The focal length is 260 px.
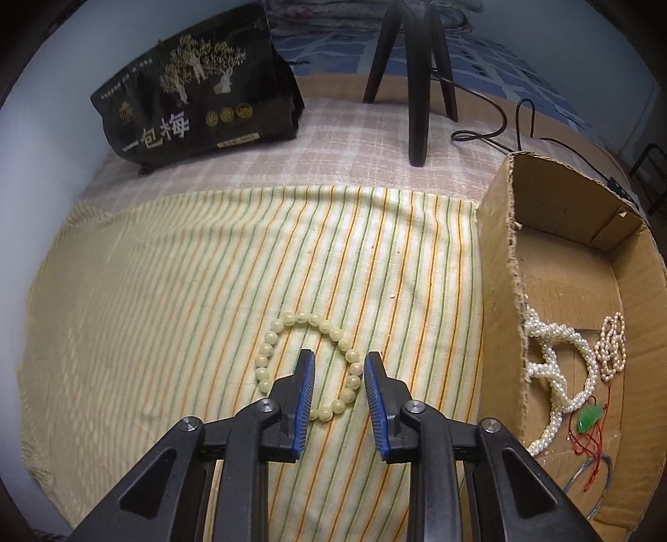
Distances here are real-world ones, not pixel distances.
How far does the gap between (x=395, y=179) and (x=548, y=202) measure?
121 mm

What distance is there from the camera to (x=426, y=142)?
191 millimetres

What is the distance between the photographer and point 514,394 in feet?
0.229

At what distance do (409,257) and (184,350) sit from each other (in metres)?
0.159

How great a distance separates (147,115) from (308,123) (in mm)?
185

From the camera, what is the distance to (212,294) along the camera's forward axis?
0.524 feet

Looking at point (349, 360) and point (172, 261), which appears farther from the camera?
point (172, 261)

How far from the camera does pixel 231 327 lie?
0.150 meters

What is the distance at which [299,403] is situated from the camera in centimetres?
8.0

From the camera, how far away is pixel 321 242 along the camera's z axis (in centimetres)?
16.5

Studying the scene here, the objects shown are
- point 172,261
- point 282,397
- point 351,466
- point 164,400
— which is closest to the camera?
point 282,397

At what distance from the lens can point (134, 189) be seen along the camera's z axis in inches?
9.06

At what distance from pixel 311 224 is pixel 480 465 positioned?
0.534 feet

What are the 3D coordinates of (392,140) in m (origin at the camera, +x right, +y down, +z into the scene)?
(0.054, -0.141, 0.209)

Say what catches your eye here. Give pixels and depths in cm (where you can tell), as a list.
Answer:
- cable [504,125]
- white pearl rope [559,375]
- cardboard box [496,250]: 10.6 cm
- black snack bag [196,104]: 17.4 cm
- black tripod [417,84]: 15.2 cm
- pink pearl strand [613,346]

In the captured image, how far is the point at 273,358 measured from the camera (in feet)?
0.461

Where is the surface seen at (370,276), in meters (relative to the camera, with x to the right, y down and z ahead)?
(0.021, -0.008, 0.153)
